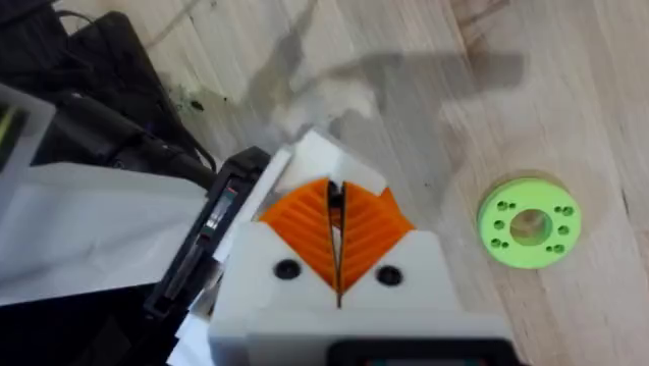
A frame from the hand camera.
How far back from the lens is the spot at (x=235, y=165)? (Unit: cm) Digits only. 19.3
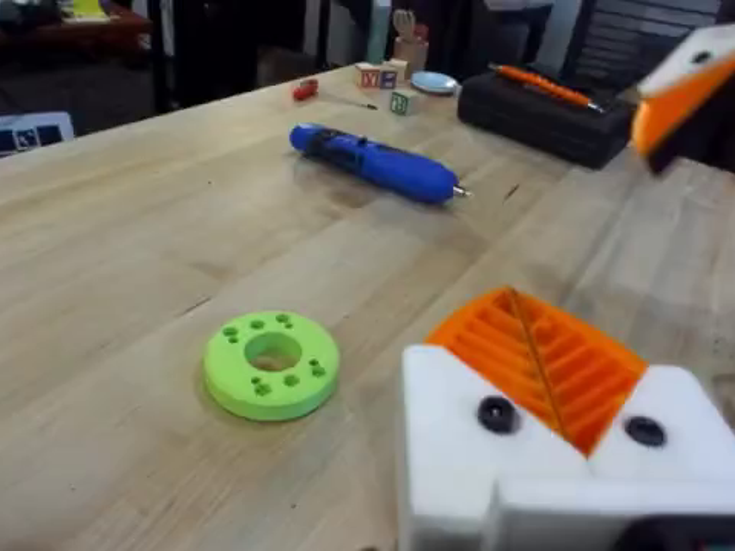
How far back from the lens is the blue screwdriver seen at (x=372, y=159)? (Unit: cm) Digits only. 61.6
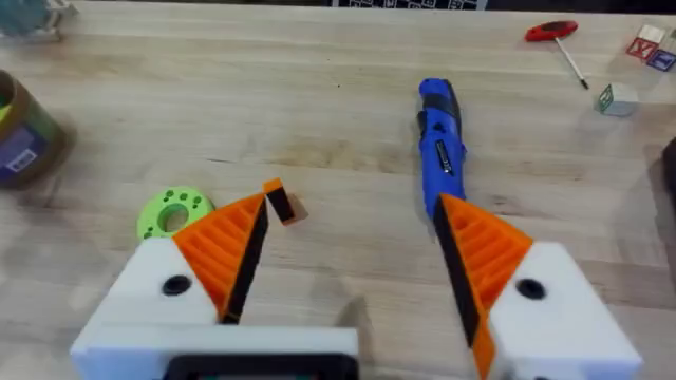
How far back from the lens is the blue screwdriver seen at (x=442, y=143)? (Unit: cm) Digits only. 46.4
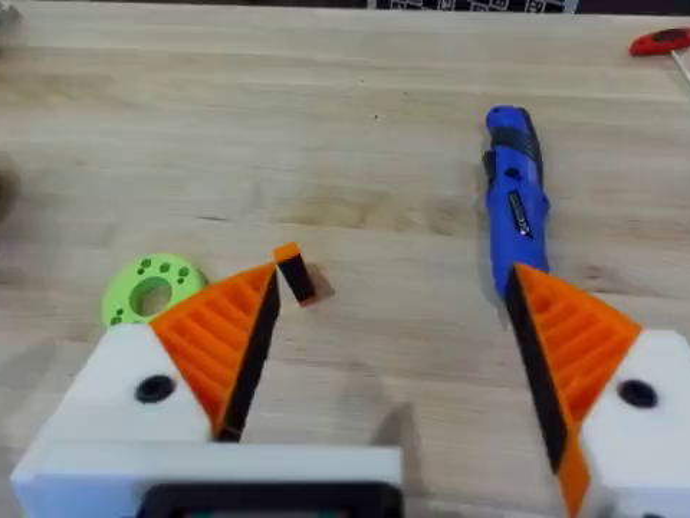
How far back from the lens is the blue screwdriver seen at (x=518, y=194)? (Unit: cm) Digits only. 45.3
